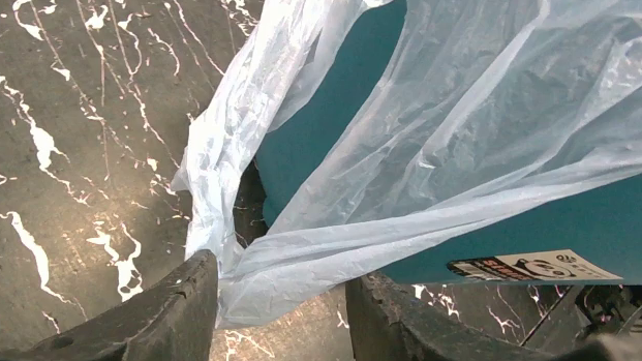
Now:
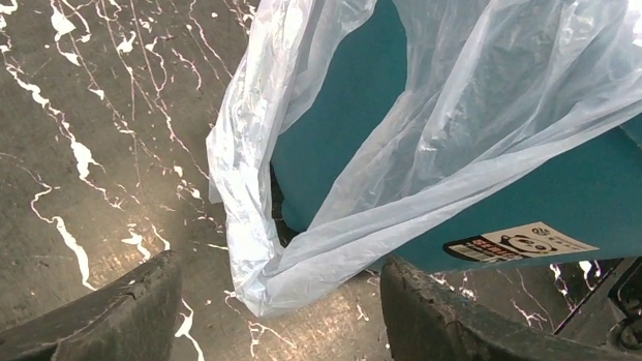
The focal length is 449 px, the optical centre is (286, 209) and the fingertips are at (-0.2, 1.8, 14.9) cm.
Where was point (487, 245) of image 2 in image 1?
[498, 266]
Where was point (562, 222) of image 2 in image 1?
[590, 251]
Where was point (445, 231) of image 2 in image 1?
[454, 249]
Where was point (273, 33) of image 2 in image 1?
[290, 17]
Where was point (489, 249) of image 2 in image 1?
[499, 270]
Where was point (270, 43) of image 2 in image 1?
[285, 29]
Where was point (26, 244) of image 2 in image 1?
out of view
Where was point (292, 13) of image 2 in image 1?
out of view
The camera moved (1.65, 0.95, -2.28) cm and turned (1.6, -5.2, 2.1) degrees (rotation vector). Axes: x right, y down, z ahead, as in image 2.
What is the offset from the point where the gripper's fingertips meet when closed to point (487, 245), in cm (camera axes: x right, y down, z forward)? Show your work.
Same point in image 1: (498, 266)
Lens distortion: small
Corrected for the turn = (498, 266) rotated by (-1.6, 5.2, -2.1) degrees = (553, 273)
Shift in x = 553 − 487 = 66 px
Pixels from centre = 553 − 286 = 267 px
Depth = (focal length × move right − pixels from centre × move ahead) / shift = (449 × 1.65 − 267 × (-2.28)) / 66 = (740.85 − (-608.76)) / 66 = 1349.61 / 66 = 20.4 cm
Right of the camera = (x − centre x) × depth / focal length = (487 − 286) × 20.4 / 449 = 9.1 cm
Down from the camera = (y − centre y) × depth / focal length = (245 − 209) × 20.4 / 449 = 1.6 cm
From the fingertips = (right, down, depth) − fingertips = (9.1, 1.6, 20.4) − (-0.2, 1.8, 14.9) = (9.3, -0.2, 5.5) cm
Is that point where the fingertips would close? no
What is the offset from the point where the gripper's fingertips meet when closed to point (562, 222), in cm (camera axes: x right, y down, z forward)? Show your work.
Same point in image 1: (590, 251)
Lens distortion: small
Corrected for the turn = (590, 251) rotated by (-1.6, 5.2, -2.1) degrees = (656, 254)
Shift in x = 656 − 562 = 94 px
Pixels from centre = 656 − 286 = 370 px
Depth = (focal length × move right − pixels from centre × move ahead) / shift = (449 × 1.65 − 370 × (-2.28)) / 94 = (740.85 − (-843.6)) / 94 = 1584.45 / 94 = 16.9 cm
Right of the camera ≈ 10.6 cm
Down from the camera ≈ 0.5 cm
From the fingertips = (right, down, depth) − fingertips = (10.6, 0.5, 16.9) − (-0.2, 1.8, 14.9) = (10.8, -1.3, 2.0) cm
Is that point where the fingertips would close? no
